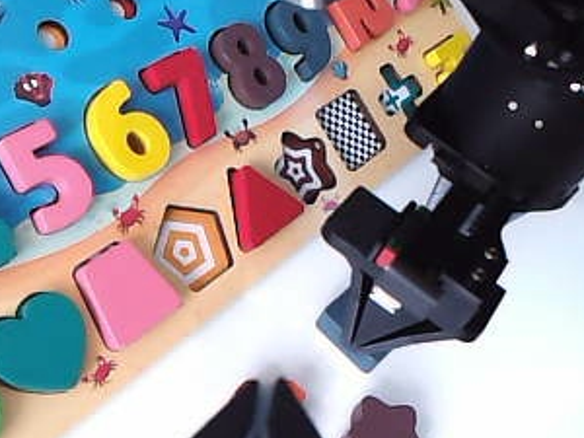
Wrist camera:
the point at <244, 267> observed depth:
39 cm
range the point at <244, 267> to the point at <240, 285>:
1 cm
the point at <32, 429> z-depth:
31 cm
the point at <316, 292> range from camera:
40 cm
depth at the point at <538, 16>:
24 cm
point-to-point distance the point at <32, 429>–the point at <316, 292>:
14 cm
